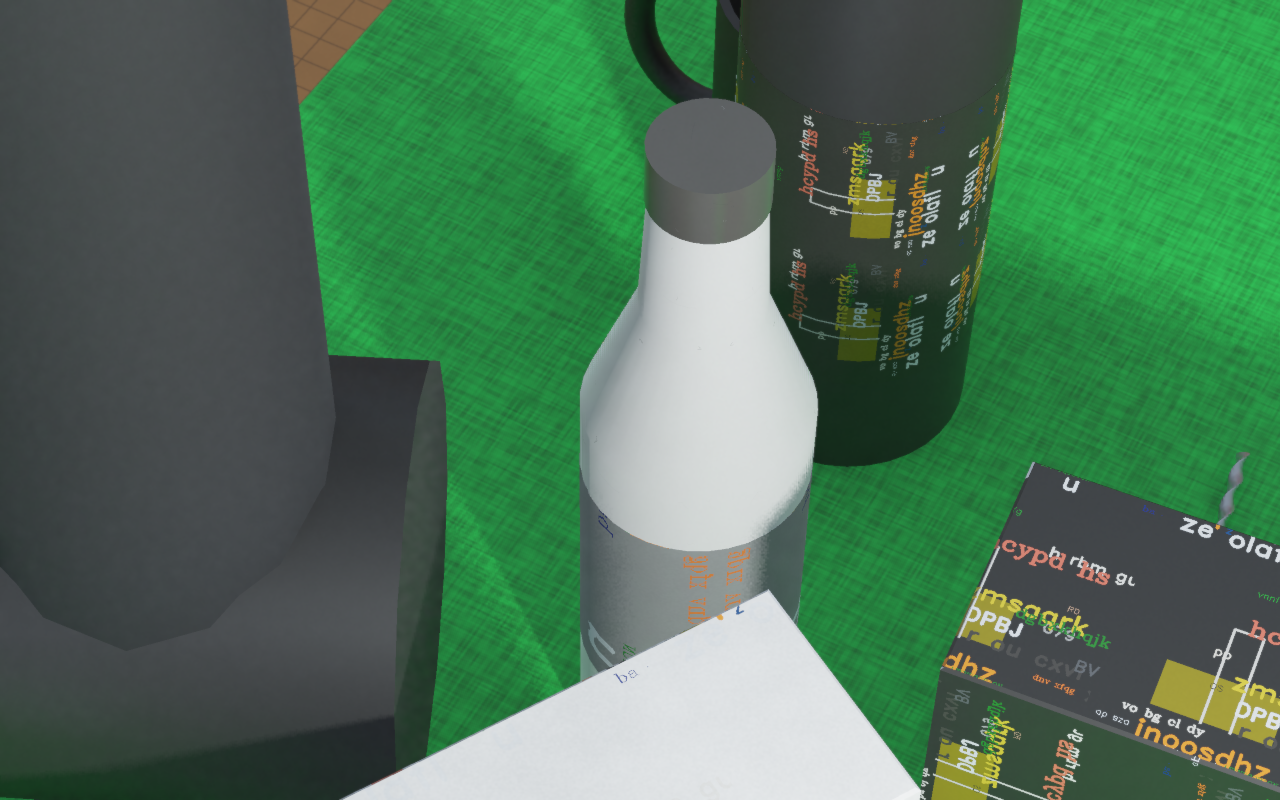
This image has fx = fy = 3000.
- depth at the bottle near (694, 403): 72.2 cm
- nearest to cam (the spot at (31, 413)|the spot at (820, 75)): the spot at (31, 413)
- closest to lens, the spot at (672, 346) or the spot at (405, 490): the spot at (405, 490)
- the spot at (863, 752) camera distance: 59.5 cm
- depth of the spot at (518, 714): 60.0 cm
